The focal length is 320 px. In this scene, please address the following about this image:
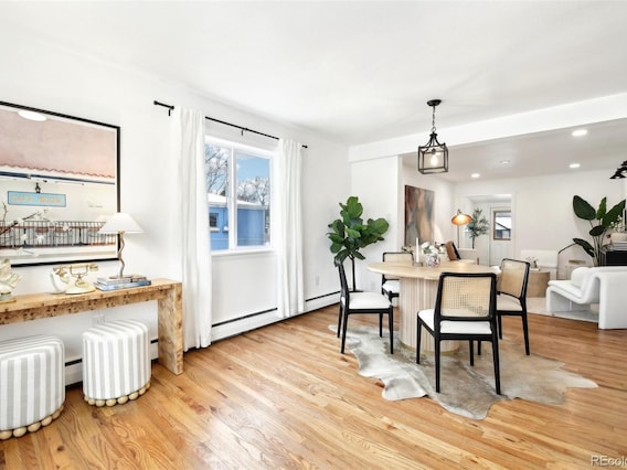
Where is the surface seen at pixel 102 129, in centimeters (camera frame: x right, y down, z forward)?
(-178, -89, 265)

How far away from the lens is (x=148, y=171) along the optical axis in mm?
2937

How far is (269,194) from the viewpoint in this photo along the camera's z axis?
14.1 feet

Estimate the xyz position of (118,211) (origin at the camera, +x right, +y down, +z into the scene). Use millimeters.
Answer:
(-1694, -207, 2730)

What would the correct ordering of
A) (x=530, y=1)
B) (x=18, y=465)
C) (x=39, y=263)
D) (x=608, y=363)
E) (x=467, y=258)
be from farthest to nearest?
(x=467, y=258), (x=608, y=363), (x=39, y=263), (x=530, y=1), (x=18, y=465)

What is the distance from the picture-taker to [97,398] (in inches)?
86.5

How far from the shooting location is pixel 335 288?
208 inches

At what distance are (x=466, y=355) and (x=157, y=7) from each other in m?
3.76

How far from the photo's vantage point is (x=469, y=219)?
754 cm

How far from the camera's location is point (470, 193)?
875 cm

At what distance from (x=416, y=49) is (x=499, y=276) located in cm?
245

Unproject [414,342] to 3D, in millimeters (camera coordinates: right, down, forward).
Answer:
(996, 1063, 3146)

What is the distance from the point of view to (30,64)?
91.1 inches

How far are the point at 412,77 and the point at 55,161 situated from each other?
308cm

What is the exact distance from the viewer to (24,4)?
2006 mm

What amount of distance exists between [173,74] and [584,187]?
854 centimetres

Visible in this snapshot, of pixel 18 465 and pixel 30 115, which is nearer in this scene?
pixel 18 465

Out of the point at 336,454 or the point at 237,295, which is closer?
the point at 336,454

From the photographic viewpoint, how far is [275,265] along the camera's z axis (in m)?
4.30

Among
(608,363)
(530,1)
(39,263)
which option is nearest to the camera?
(530,1)

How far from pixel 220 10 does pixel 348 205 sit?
10.5 ft

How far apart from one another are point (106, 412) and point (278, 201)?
2.83m

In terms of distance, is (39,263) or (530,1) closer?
(530,1)
